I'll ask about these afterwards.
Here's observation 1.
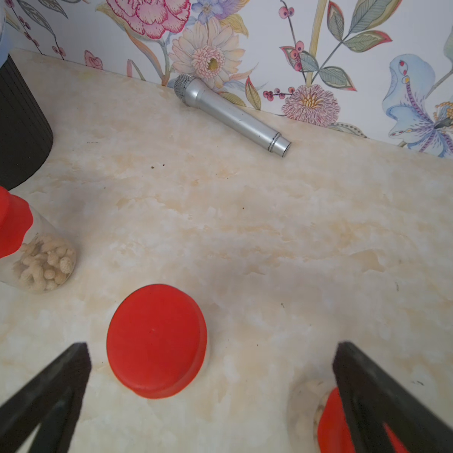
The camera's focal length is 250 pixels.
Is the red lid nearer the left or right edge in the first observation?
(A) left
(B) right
A

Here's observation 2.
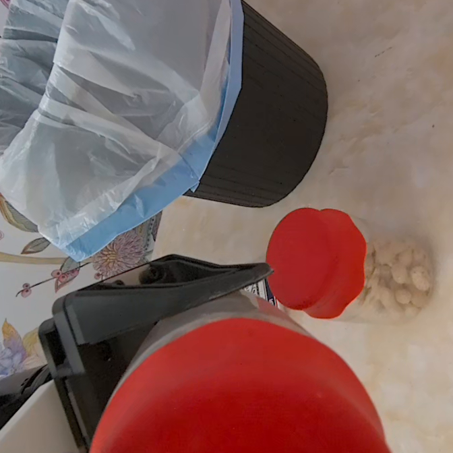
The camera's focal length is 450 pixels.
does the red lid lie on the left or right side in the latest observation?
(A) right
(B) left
A

